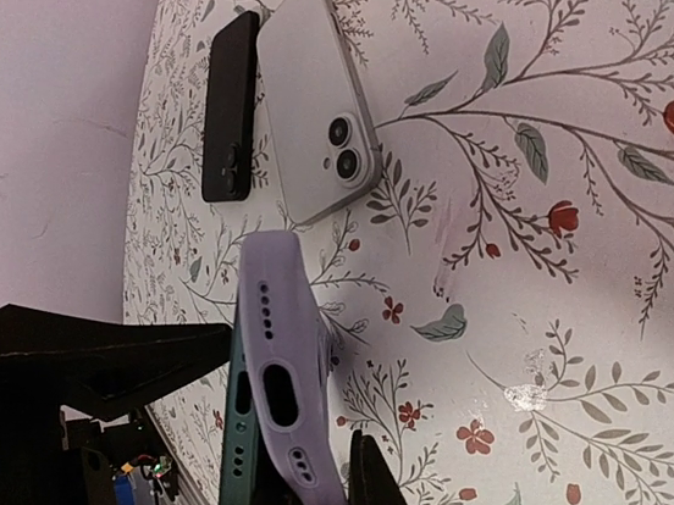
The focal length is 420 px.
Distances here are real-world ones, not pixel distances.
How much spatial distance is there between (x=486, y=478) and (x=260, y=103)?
0.845 feet

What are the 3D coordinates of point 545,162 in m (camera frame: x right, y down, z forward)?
(0.073, -0.031, 0.132)

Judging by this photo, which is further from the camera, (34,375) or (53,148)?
(53,148)

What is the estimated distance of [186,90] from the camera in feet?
1.24

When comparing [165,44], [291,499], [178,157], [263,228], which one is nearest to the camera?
[291,499]

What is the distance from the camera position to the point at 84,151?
548mm

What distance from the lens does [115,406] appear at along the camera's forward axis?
0.446ft

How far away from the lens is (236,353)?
8.1 centimetres

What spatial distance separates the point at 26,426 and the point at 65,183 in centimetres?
57.2

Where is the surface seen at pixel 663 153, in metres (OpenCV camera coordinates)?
(0.102, -0.030, 0.100)

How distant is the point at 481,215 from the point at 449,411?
0.08 meters

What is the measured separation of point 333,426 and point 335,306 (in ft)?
0.23

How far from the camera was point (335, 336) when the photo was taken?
0.715 feet

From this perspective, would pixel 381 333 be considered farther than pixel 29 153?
No

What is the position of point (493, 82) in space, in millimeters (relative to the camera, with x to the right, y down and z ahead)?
(61, -65, 144)

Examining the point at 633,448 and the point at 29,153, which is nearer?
the point at 633,448

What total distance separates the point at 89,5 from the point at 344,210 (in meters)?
0.58

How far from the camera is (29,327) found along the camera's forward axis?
0.10 m

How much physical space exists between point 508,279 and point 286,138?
0.15 m

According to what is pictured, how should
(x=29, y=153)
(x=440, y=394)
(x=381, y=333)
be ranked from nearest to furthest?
(x=440, y=394)
(x=381, y=333)
(x=29, y=153)

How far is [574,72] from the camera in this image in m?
0.12

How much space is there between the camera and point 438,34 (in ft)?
0.53

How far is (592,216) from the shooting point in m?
0.12
